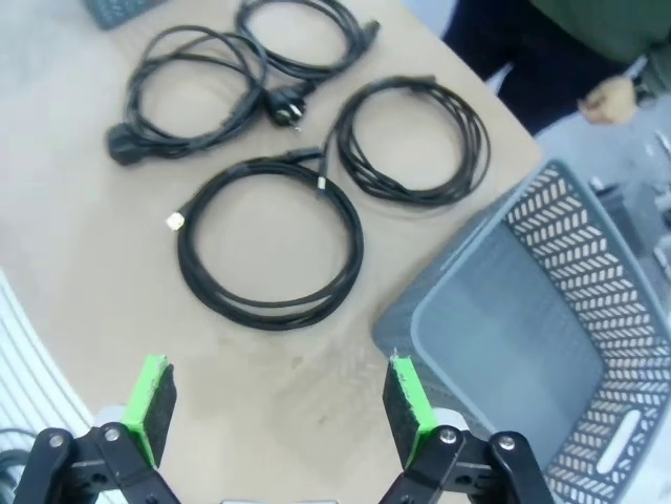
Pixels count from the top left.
- Can you tell how far the surface at (192,23) is from the camera? A rough figure will do. Tell me briefly.
- Around 377 millimetres.
- What distance is the surface at (536,42) from the camera at? A rough figure will do. Tell me briefly.
- Depth: 595 millimetres.
- how far away is the surface at (646,217) from the camera in this shot
A rough figure will do. Tell me briefly.
- 1121 millimetres or so.
- Compute the depth of the surface at (517,86) in camera coordinates. A rough figure will do. Tell me briefly.
- Around 723 millimetres.
- Report the depth value at the surface at (322,474). A rough figure will do. Tell me briefly.
- Looks like 322 millimetres.
